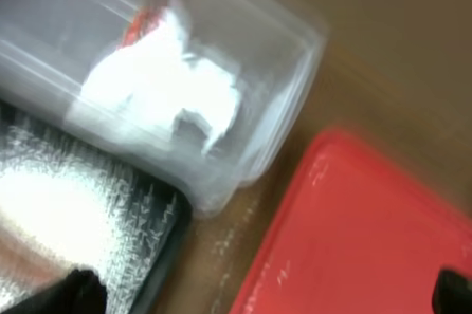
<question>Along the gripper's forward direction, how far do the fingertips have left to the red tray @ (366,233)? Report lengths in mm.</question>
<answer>About 247 millimetres, forward only.</answer>
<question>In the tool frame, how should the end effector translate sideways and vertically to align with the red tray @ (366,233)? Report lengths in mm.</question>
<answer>The in-plane displacement from the gripper axis to the red tray @ (366,233) amounts to 111 millimetres to the right and 171 millimetres down.</answer>
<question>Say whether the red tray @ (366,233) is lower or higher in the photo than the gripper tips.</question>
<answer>The red tray @ (366,233) is higher in the photo.</answer>
